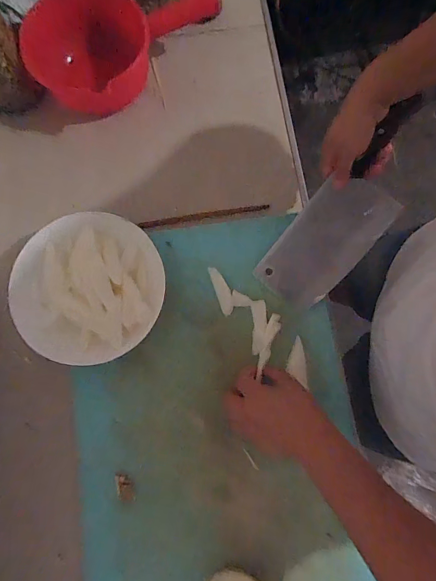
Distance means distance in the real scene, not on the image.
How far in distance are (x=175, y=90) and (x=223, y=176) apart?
152 millimetres

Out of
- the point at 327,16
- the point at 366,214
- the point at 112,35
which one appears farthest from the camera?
the point at 327,16

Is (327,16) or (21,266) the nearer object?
(21,266)

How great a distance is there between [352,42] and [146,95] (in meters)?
1.198

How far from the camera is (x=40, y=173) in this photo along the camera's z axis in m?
0.526

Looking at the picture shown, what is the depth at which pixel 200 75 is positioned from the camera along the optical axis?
52.1cm

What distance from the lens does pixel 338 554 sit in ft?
1.479

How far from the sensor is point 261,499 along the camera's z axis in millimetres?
457

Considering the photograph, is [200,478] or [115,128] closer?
[200,478]

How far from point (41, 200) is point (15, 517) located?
0.428 metres

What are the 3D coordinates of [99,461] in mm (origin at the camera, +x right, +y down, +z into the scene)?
(-151, 212, 463)

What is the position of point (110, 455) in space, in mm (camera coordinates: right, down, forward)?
(-138, 205, 464)

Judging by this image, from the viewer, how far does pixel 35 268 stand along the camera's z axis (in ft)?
1.487

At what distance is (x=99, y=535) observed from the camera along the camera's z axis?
0.451 m

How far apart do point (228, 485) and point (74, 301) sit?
30.4 centimetres

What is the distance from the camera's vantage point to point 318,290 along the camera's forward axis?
47.4 centimetres

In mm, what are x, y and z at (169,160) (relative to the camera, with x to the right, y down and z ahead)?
(-81, -219, 550)

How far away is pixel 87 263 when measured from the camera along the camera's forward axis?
0.457m

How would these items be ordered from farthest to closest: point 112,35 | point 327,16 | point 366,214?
1. point 327,16
2. point 112,35
3. point 366,214

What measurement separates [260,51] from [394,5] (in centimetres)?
105.3

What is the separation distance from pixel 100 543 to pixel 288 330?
0.348 metres

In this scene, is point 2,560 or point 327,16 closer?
point 2,560

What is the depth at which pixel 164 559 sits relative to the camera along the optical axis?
446mm
